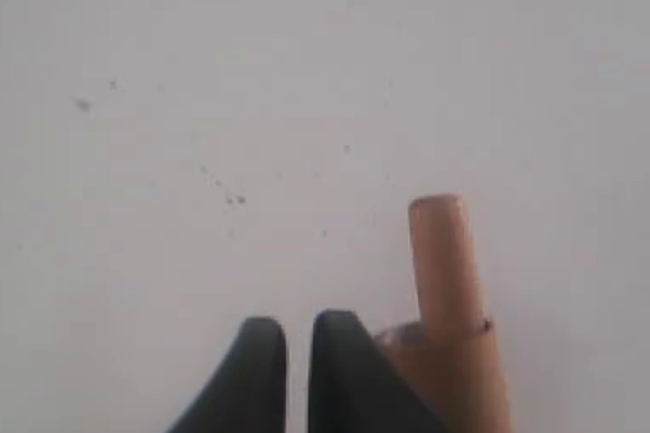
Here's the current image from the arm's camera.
remaining gripper advance to the tube seen at (471, 386) = 167 mm.
L/R of the tube seen at (471, 386) w.r.t. gripper = Right.
